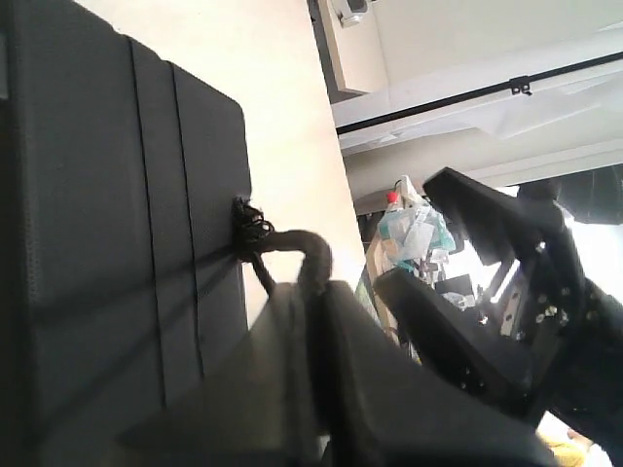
Can you tell me whether pixel (241, 321) or pixel (365, 387) is closer to the camera?
Pixel (365, 387) is nearer the lens.
Of pixel (507, 88) and pixel (568, 151), which lies nearer to the camera?
Pixel (507, 88) is in front.
quick check: pixel (520, 158) or pixel (349, 87) closer to cam?
Pixel (349, 87) is nearer the lens.
From this vantage point, how far off is pixel (255, 81)?
Its depth is about 0.610 metres.
